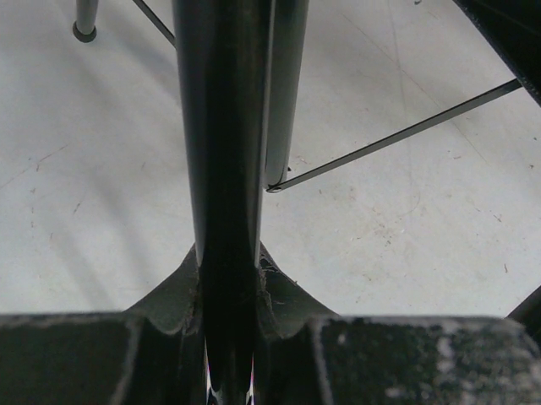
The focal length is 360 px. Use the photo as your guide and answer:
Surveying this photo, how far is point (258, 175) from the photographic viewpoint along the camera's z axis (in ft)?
0.233

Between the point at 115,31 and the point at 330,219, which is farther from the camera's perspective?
the point at 115,31

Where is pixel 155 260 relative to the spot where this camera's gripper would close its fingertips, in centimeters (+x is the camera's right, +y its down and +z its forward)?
(-7.2, 2.5, 11.5)

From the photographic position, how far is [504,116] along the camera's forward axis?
1.096ft

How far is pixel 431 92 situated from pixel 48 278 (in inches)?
13.73

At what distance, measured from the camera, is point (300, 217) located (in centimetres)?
28.7

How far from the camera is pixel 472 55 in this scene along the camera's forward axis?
0.347 meters

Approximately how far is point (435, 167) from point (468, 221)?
50mm

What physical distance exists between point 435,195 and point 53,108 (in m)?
0.322

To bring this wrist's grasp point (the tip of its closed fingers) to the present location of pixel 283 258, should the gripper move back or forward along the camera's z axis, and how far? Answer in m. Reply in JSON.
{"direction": "forward", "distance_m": 0.128}

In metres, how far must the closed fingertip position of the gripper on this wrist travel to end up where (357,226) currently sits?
0.164

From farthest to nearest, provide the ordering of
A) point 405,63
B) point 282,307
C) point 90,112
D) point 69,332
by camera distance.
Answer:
1. point 405,63
2. point 90,112
3. point 282,307
4. point 69,332

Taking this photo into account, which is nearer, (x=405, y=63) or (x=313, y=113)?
(x=313, y=113)

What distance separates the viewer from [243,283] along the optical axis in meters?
0.081

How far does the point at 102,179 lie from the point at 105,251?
0.057m

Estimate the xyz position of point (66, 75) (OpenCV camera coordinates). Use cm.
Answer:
(-17.4, -10.9, 29.4)

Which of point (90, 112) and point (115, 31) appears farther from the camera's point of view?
point (115, 31)

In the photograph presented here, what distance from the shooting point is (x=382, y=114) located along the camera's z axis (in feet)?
1.050

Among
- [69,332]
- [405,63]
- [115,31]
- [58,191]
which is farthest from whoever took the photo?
[405,63]

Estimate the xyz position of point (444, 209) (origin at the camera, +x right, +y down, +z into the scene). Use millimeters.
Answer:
(139, 6, 303)

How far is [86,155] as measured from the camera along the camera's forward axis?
0.278 metres

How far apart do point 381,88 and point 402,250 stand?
142 mm

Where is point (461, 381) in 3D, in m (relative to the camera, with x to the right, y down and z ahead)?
(0.015, 0.015, 0.031)

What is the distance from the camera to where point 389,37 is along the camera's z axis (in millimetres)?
342

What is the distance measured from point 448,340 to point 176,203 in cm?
26.0

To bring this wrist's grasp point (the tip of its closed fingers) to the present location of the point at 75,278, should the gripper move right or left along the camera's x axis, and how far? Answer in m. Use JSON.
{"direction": "left", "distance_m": 0.128}

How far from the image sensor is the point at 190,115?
0.063 m
